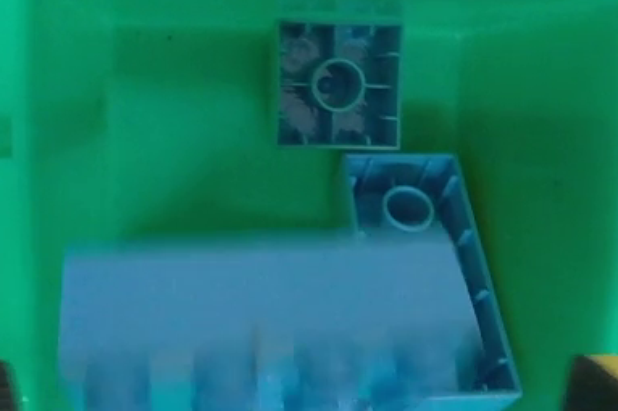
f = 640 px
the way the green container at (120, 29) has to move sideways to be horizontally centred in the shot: right.
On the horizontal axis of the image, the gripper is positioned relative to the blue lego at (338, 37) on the left.
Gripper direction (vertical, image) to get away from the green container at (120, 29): down.
